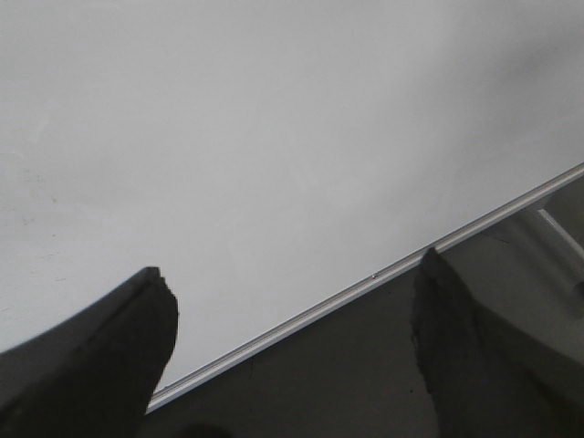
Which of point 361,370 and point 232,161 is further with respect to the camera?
point 361,370

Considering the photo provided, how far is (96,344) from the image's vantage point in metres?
0.079

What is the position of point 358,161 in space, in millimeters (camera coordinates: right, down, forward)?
(63, -36, 429)

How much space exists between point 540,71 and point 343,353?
87.5 cm

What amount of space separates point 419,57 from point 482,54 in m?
0.070

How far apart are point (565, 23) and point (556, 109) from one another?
0.089 m

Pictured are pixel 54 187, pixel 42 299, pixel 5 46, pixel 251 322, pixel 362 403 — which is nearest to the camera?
pixel 5 46

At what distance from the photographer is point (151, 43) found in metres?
0.332

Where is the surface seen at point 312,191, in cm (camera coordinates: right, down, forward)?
(1.9, -0.7, 42.4)

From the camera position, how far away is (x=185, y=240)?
0.397 m

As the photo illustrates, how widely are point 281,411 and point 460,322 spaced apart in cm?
111.8

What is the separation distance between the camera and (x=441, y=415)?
0.099 metres

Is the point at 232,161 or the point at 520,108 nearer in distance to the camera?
the point at 232,161

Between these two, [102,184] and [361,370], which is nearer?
[102,184]

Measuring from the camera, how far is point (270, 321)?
468 mm

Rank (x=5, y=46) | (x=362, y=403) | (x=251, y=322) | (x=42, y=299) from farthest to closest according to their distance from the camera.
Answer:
1. (x=362, y=403)
2. (x=251, y=322)
3. (x=42, y=299)
4. (x=5, y=46)

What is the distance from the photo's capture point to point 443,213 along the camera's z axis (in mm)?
496

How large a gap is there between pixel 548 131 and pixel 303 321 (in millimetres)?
343

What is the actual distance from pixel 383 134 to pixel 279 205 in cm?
12.0

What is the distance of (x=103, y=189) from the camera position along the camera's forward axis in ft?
1.170

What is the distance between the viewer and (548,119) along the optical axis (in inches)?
19.45

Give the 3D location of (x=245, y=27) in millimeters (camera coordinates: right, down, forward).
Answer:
(-37, -133, 350)

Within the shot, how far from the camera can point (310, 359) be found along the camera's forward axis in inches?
45.25
